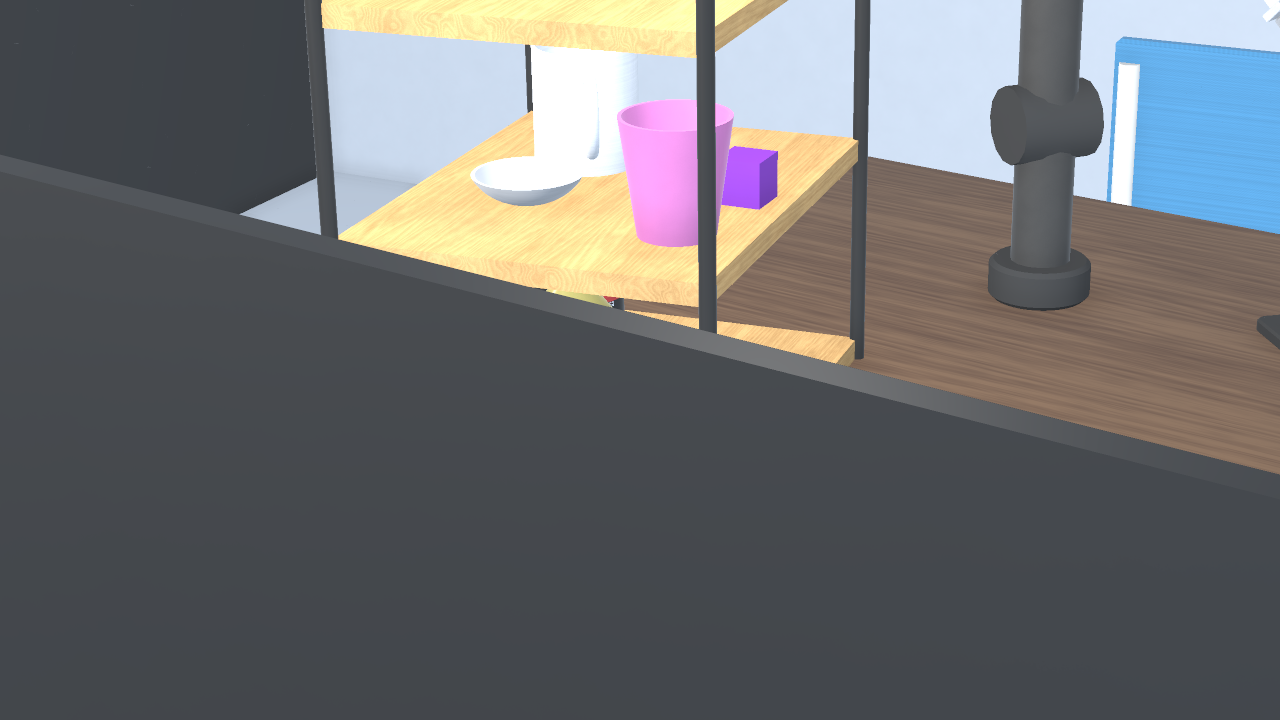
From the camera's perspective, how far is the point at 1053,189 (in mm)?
2066

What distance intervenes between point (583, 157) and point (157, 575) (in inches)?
26.35

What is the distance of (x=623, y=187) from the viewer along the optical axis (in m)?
1.81

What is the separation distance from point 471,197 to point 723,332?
308 millimetres

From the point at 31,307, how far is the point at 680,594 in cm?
43.2

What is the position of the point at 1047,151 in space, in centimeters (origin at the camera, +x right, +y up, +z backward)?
(35.5, 18.2, -204.6)

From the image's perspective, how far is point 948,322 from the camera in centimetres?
206.9

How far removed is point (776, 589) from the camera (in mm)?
997

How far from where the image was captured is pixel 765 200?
1766 mm

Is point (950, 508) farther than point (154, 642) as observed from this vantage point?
No

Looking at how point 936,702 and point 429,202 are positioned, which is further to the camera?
point 429,202

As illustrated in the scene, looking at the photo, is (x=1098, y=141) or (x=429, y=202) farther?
(x=1098, y=141)

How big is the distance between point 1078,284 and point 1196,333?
0.12m

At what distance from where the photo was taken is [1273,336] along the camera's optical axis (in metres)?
2.00

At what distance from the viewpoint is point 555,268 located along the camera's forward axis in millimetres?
1647

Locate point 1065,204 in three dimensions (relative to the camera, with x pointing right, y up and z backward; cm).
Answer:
(37.6, 13.8, -207.7)

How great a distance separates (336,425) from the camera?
1137 millimetres
